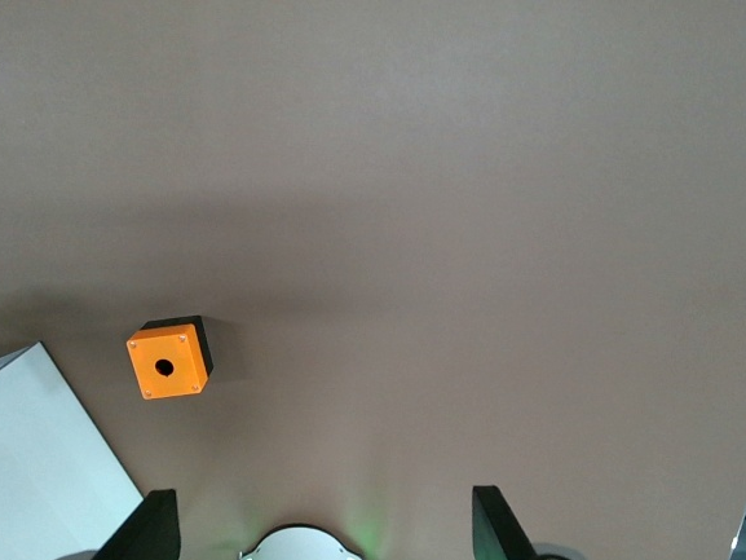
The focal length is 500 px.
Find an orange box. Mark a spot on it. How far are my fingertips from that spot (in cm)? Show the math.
Where the fingertips would meet: at (325, 494), depth ≈ 16.4 cm
Orange box: at (170, 355), depth ≈ 58.2 cm
Ahead = object depth − fingertip depth = 58.2 − 16.4 = 41.8 cm
Right of the fingertips ≈ -20.9 cm
Down from the fingertips ≈ -1.0 cm
Total distance = √(ahead² + right² + down²) = √(41.8² + (-20.9)² + (-1.0)²) = 46.7 cm
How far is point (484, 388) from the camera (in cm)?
67.3
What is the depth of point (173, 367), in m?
0.594
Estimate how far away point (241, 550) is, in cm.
76.5
